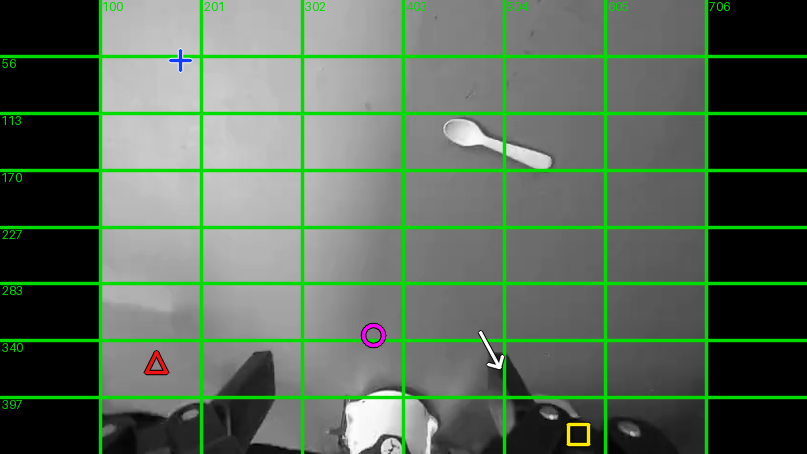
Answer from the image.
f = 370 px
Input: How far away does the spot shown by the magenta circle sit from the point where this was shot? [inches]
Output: Somewhere near 25.9 inches.
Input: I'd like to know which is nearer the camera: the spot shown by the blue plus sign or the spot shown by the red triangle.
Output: The closer one is the spot shown by the blue plus sign.
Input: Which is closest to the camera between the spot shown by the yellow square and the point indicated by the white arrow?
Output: The spot shown by the yellow square, it seems.
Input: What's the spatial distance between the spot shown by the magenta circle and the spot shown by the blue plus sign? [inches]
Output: Somewhere around 20.1 inches.
